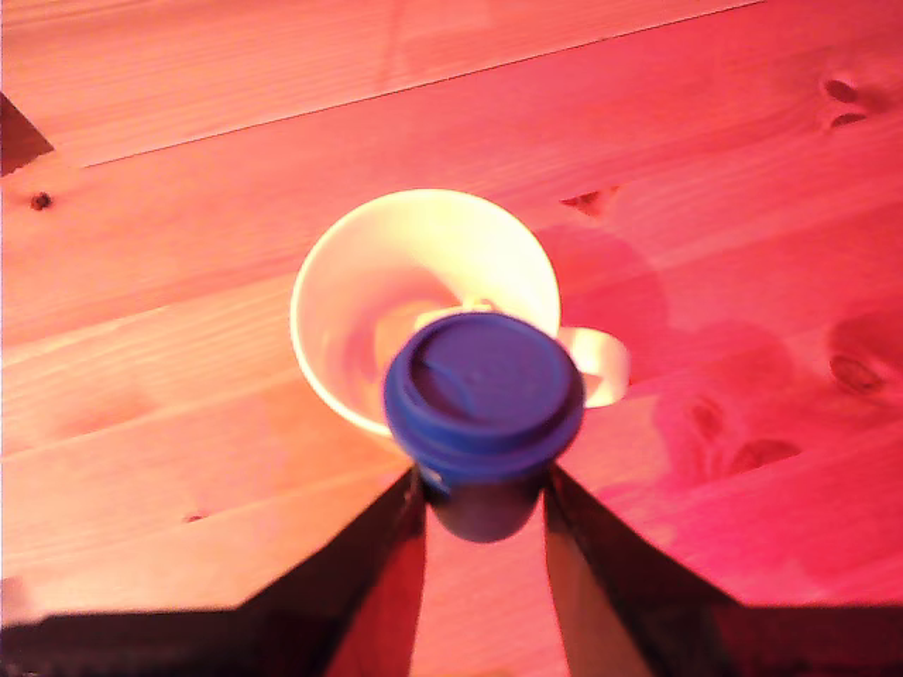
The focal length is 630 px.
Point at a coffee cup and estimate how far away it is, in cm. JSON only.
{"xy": [409, 305], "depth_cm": 25.7}
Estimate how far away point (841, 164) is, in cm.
30.0
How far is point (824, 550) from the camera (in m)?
0.243
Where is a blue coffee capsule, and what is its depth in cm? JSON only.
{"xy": [484, 401], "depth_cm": 9.2}
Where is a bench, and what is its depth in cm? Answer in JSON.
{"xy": [170, 354], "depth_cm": 26.7}
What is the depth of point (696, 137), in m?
0.305
